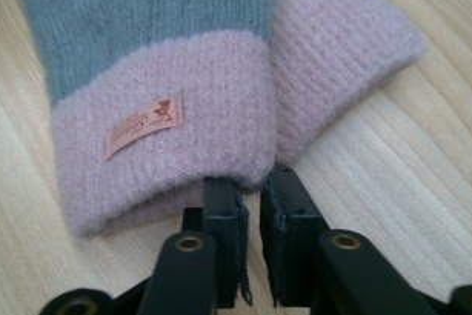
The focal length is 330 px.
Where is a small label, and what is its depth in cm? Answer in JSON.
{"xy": [145, 126], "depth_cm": 9.2}
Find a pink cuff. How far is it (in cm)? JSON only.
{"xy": [185, 149], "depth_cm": 8.9}
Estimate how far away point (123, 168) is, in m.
0.100
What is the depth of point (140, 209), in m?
0.108
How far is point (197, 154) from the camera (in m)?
0.088
